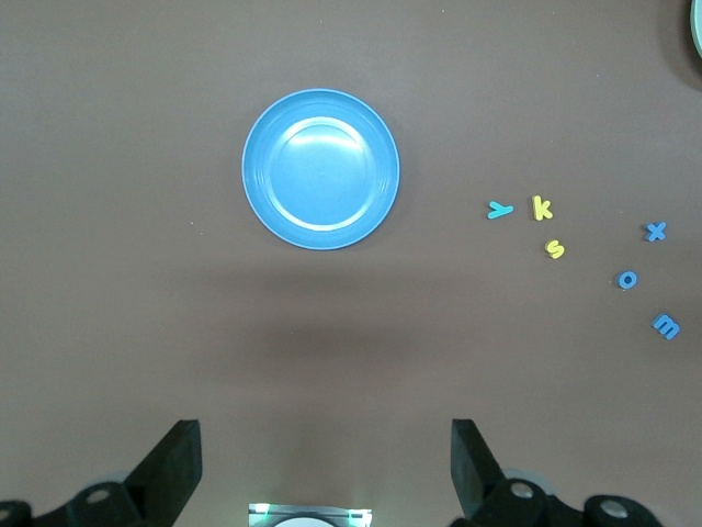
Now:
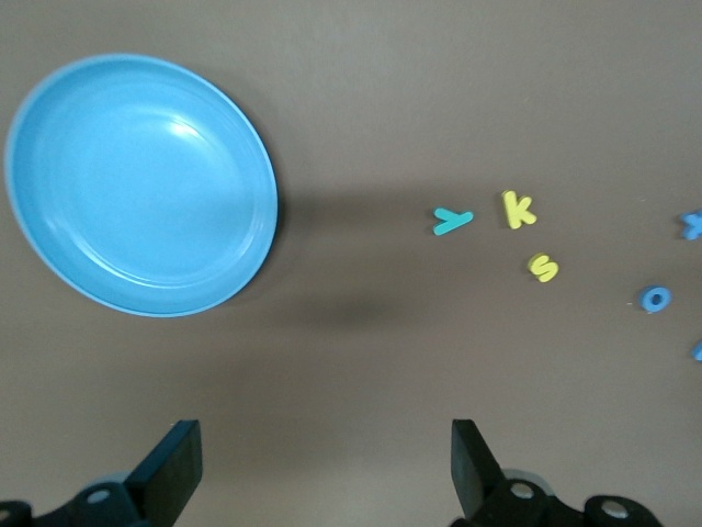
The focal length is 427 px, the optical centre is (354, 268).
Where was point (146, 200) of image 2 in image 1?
[314, 175]
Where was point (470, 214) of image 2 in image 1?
[511, 207]
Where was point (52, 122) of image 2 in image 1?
[273, 123]
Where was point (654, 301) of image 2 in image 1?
[626, 281]
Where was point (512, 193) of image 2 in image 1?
[539, 197]
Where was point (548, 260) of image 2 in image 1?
[558, 244]
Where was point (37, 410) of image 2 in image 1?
[207, 310]
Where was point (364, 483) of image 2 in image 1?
[417, 396]
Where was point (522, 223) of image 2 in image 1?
[543, 217]
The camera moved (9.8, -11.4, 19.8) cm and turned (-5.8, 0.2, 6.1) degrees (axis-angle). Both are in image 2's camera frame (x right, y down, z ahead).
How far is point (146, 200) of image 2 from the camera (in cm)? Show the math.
Same point in image 1: (314, 175)
Lens distortion: small
Corrected for the turn = (314, 175) rotated by (5.8, -0.2, -6.1) degrees = (299, 134)
Disparity in x = 299 - 146 = 153 px
Pixels from centre = 299 - 354 = -55 px
Depth = (focal length * move right - pixels from centre * move ahead) / disparity = (427 * 9.8 - (-55) * 19.8) / 153 = (4184.6 - (-1089)) / 153 = 5273.6 / 153 = 34.5 cm
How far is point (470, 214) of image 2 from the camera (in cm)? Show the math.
Same point in image 1: (511, 207)
Lens distortion: small
Corrected for the turn = (511, 207) rotated by (5.8, -0.2, -6.1) degrees = (503, 146)
Disparity in y = 146 - 214 = -68 px
Pixels from centre = 146 - 268 = -122 px
Depth = (focal length * move down - pixels from centre * move ahead) / disparity = (427 * (-11.4) - (-122) * 19.8) / (-68) = (-4867.8 - (-2415.6)) / (-68) = -2452.2 / (-68) = 36.1 cm
